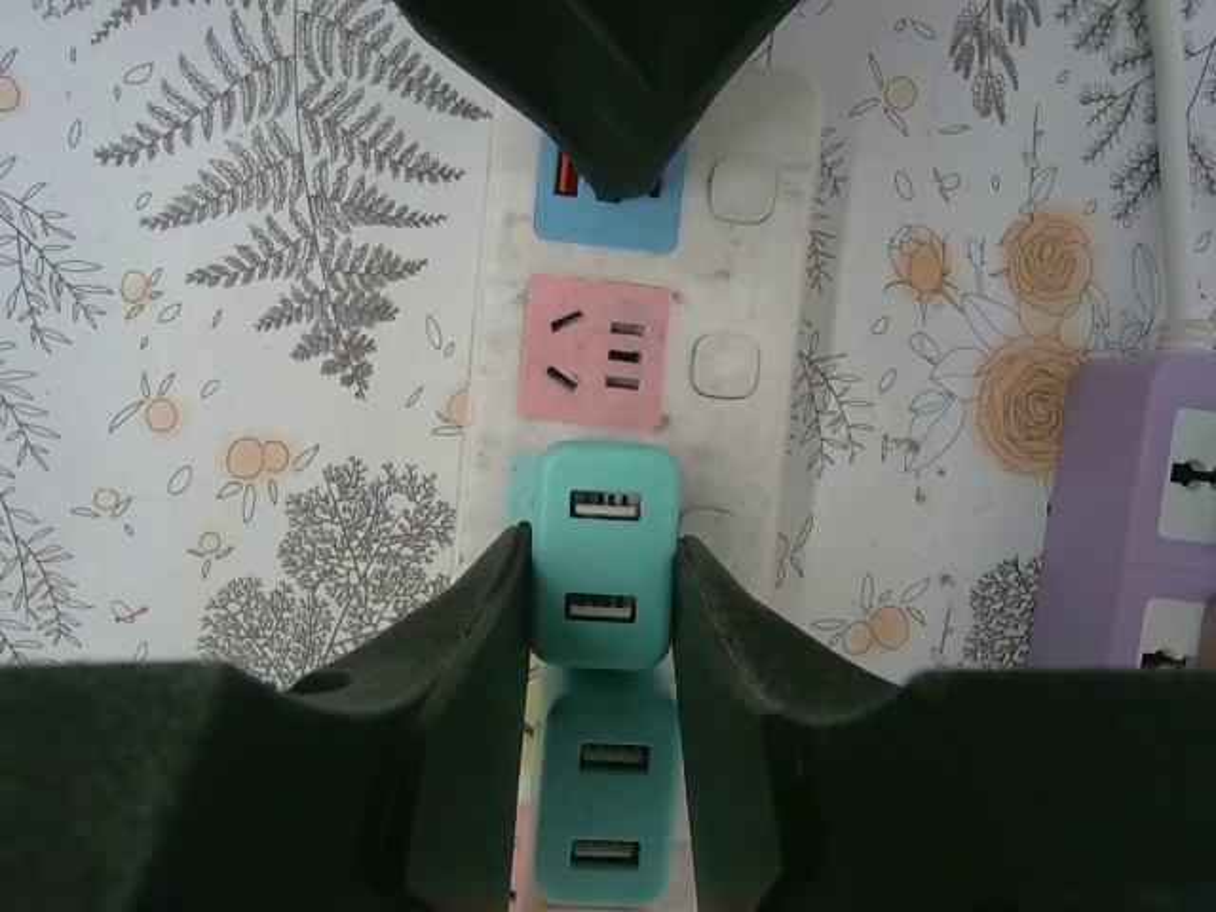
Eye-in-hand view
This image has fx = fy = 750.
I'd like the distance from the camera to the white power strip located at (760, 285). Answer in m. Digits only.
0.178
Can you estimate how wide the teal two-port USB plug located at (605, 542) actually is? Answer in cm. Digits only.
2.5
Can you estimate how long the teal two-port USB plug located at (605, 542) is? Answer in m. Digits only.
0.039
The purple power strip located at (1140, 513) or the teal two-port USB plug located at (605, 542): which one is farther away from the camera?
purple power strip
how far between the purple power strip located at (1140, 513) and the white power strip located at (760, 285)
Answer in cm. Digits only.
11.5
